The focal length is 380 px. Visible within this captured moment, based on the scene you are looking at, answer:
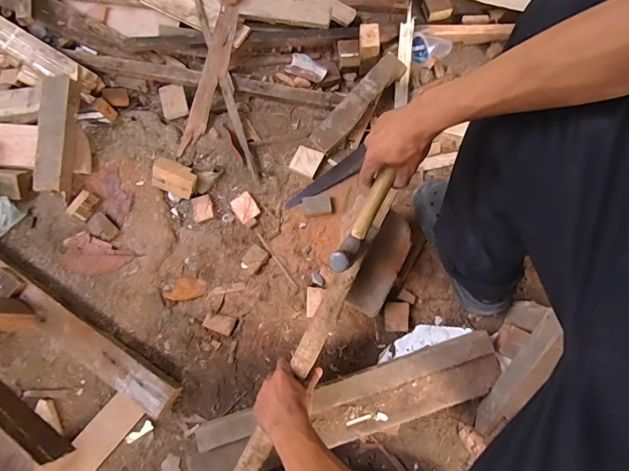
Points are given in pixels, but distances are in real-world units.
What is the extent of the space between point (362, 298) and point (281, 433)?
27.4cm

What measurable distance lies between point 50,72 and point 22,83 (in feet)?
0.394

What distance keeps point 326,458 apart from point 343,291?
272 mm

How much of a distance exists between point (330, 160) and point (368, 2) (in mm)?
409

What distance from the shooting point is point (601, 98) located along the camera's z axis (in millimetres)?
334

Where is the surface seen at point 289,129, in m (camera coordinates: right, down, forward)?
(-0.054, -0.234, 0.837)

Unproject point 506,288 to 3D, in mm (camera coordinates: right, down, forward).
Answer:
(324, 89, 640)

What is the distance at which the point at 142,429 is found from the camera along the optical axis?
0.697 m

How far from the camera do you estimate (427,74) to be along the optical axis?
0.874 m

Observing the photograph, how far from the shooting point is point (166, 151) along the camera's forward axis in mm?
839

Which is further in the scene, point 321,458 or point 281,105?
point 281,105

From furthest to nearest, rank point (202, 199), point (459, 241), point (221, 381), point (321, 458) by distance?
point (202, 199) > point (221, 381) > point (459, 241) > point (321, 458)

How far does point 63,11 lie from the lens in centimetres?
85.9

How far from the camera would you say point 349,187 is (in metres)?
0.802

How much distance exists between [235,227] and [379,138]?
0.422 m

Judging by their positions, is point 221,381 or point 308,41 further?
point 308,41

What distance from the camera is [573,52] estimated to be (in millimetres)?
312

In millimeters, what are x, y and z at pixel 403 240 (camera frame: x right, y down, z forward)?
(164, 10, 696)

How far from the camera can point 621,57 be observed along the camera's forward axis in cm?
29.3

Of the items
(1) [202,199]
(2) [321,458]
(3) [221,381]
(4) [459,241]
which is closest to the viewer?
(2) [321,458]

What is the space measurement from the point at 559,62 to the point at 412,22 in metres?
0.586

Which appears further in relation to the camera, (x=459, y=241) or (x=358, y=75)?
(x=358, y=75)

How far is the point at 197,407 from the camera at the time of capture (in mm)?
712
